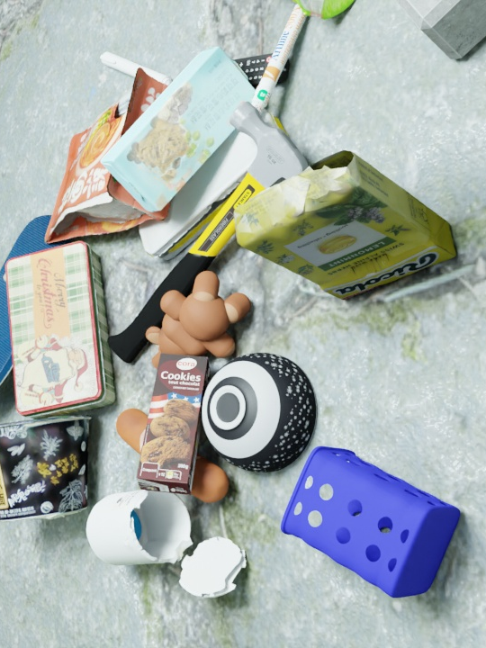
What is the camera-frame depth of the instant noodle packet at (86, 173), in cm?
100.7
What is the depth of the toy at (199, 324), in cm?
88.6
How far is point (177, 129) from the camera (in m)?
0.852
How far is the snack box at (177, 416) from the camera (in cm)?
84.7
